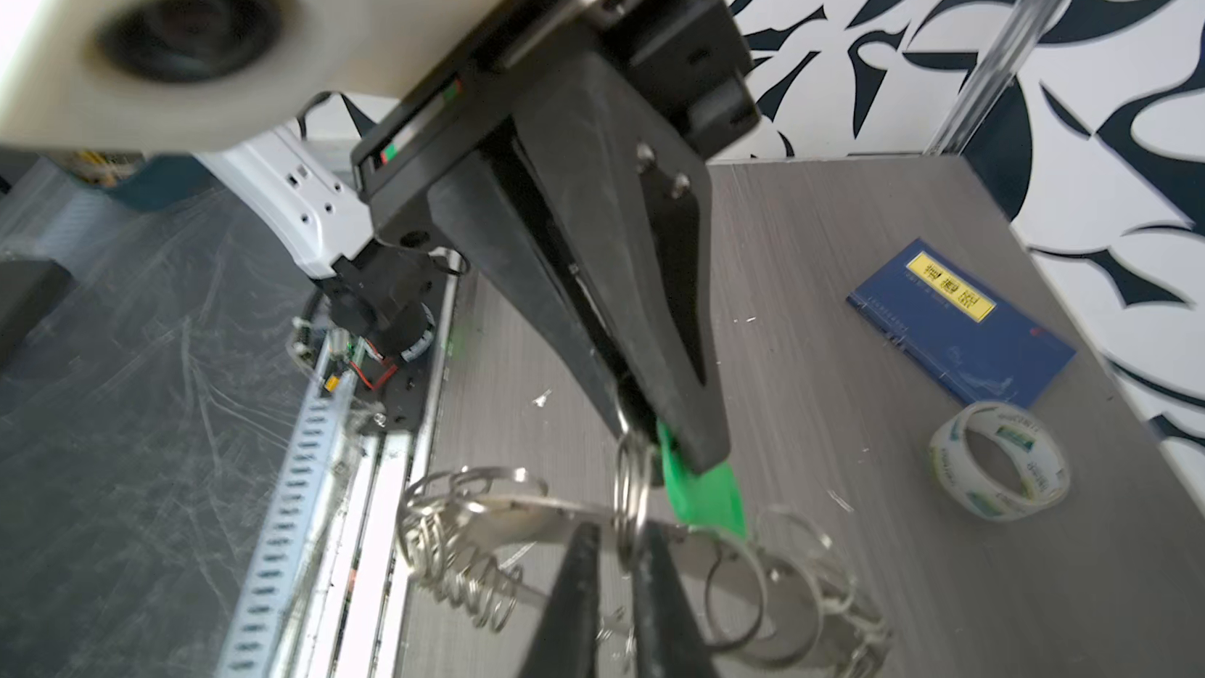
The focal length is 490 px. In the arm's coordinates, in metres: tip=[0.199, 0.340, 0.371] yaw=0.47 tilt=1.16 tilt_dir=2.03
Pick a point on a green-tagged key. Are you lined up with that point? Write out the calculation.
Green-tagged key: at (706, 499)
Going straight down, the gripper lands at: (604, 663)
Offset right in the picture: about 0.020 m
Offset up in the picture: about 0.009 m
Picture right, in the arm's axes = (cos(yaw), sin(yaw)) = (cos(0.47), sin(0.47)) = (0.892, 0.453)
Picture up, in the arm's axes = (-sin(yaw), cos(yaw)) = (-0.453, 0.892)
Move = offset right * picture right + offset up * picture up = 0.020 * (0.892, 0.453) + 0.009 * (-0.453, 0.892) = (0.014, 0.017) m
New position = tip + move = (0.199, 0.340) + (0.014, 0.017) = (0.213, 0.357) m
Length of the move = sqrt(0.014^2 + 0.017^2) = 0.022 m
Lined up (within 0.02 m)? 0.022 >= 0.02, so no
